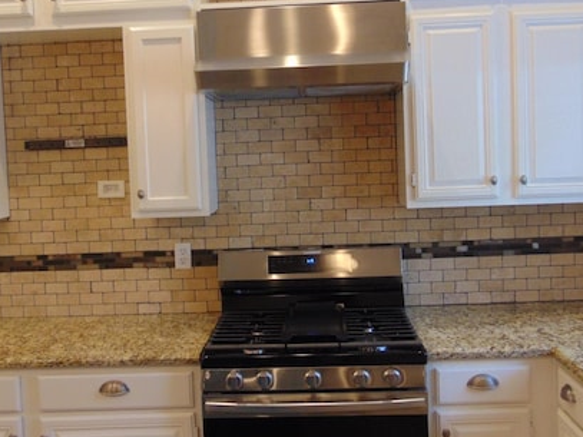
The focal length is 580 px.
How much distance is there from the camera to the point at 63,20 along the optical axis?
2.17 metres

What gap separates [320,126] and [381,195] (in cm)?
40

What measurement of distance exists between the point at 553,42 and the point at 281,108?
1087mm

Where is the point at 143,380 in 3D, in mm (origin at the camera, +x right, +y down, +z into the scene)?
(-511, 558, 2044)

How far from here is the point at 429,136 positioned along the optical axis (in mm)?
2176

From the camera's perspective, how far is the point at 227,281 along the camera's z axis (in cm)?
244

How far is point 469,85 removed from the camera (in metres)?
2.15

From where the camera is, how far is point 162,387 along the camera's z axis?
6.71ft

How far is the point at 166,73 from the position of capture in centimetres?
217

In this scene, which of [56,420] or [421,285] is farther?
[421,285]

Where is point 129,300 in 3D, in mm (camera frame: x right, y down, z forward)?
(-713, 357, 2581)

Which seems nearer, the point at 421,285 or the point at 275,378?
the point at 275,378

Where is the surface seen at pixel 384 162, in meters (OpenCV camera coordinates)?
(0.40, -0.24, 2.50)

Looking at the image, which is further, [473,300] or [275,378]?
[473,300]

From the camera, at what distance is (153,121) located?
218 centimetres

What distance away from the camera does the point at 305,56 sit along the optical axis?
80.4 inches

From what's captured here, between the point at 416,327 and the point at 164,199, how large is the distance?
107 centimetres

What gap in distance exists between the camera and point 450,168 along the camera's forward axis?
86.1 inches

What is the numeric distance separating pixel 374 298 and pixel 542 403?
720 millimetres

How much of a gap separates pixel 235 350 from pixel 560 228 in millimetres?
1492

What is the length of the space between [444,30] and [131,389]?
171cm
